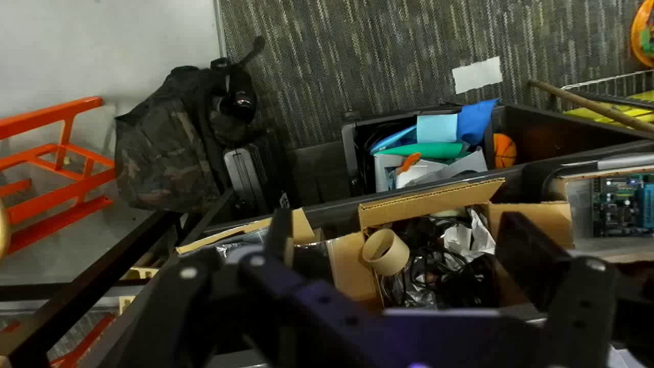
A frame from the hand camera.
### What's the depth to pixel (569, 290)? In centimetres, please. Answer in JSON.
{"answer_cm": 9.6}

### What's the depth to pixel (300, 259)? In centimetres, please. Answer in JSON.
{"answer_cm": 65.3}

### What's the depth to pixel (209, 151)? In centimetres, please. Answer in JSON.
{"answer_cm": 97.5}

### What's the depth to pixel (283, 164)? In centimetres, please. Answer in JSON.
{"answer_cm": 123.1}

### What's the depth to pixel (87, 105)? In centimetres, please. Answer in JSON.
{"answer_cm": 125.7}

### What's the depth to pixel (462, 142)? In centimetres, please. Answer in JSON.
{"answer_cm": 91.8}

